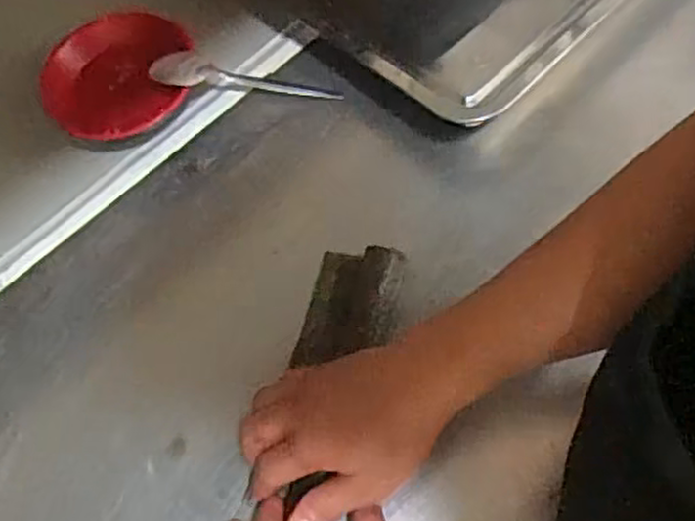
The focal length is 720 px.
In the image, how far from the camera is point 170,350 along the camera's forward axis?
0.593 metres

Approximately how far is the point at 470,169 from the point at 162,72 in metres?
0.283

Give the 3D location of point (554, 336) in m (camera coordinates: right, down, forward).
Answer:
(0.119, 0.044, 0.401)

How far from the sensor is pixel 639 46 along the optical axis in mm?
662

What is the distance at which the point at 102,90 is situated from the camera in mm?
704

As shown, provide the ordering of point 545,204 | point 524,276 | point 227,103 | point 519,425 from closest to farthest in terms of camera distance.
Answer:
point 524,276 → point 519,425 → point 545,204 → point 227,103

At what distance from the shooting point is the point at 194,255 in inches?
24.42

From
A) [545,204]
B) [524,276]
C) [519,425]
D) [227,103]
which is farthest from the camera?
[227,103]

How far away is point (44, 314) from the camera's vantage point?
0.604 meters

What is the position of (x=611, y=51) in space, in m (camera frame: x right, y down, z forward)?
(0.249, -0.197, 0.661)

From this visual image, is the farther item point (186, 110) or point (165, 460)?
point (186, 110)

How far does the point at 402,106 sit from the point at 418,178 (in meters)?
0.071

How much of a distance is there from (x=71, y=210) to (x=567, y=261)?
0.447 metres

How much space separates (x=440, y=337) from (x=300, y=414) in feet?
0.328

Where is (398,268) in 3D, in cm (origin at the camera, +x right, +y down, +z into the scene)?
(4.0, 0.6, 55.4)

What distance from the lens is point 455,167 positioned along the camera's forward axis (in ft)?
2.028

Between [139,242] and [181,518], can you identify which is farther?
[139,242]

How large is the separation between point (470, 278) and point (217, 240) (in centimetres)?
21.9

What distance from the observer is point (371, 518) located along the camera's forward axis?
466 millimetres

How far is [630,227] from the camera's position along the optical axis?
15.28 inches

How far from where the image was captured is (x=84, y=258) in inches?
24.41

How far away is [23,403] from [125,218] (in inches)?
6.62

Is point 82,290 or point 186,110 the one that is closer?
point 82,290
